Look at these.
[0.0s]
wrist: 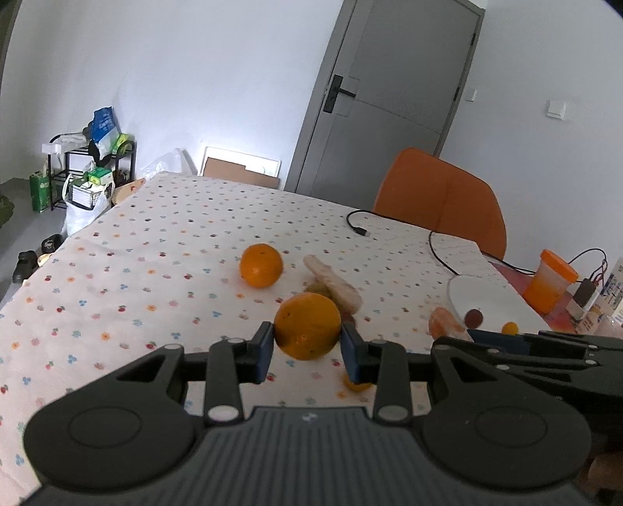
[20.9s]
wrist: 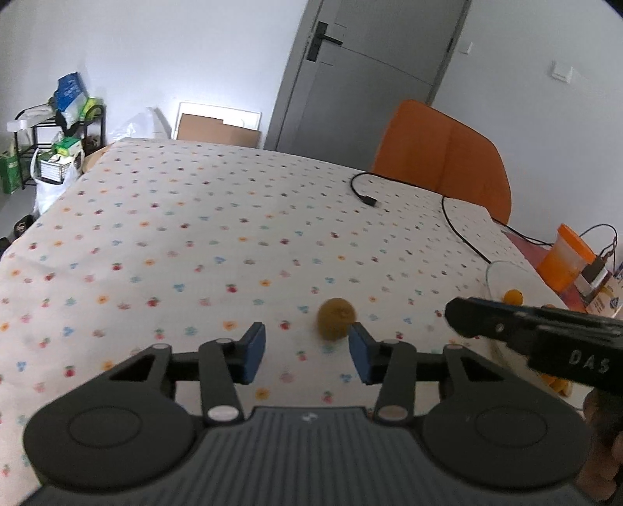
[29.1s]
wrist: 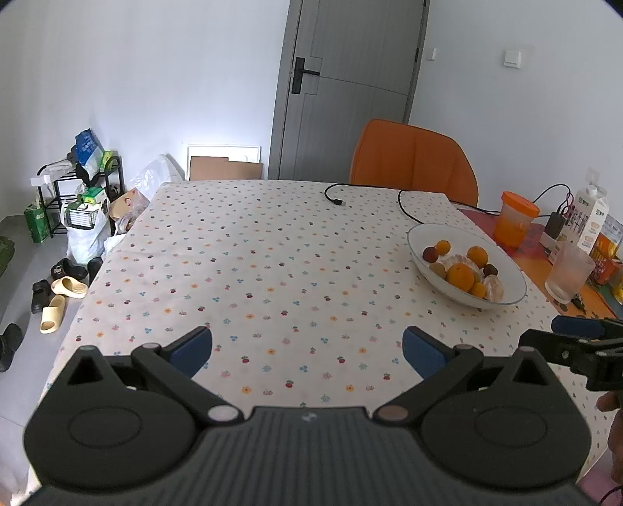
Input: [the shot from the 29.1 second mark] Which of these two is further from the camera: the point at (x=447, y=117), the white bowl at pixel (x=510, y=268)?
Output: point at (x=447, y=117)
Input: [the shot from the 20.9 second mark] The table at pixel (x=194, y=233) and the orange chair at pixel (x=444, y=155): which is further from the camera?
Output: orange chair
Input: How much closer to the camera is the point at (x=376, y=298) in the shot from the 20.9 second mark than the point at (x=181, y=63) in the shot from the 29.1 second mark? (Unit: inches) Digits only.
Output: 41.9
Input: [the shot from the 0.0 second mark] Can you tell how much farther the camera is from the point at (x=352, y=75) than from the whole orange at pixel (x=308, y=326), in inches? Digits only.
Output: 49.9
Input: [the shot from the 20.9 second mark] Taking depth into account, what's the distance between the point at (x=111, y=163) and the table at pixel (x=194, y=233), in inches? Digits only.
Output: 7.0
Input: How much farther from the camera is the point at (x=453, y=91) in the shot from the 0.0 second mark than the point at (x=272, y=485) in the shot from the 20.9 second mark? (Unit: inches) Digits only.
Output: 56.1
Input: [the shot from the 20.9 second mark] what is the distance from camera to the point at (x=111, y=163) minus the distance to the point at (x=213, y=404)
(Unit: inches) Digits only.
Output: 8.6
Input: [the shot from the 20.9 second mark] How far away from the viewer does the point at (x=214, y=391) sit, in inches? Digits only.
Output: 2.7
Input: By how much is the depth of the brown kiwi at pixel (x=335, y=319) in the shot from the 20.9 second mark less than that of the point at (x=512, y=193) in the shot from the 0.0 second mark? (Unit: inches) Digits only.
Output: 34.5
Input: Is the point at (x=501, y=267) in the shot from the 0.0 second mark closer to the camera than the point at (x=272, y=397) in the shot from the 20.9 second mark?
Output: no
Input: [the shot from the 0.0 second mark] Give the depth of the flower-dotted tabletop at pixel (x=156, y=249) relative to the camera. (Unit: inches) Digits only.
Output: 10.9
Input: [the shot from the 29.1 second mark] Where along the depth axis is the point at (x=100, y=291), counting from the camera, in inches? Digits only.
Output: 11.0
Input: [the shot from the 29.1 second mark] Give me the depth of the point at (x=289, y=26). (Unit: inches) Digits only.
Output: 50.4
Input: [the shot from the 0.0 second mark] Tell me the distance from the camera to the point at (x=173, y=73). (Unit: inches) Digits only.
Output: 51.5
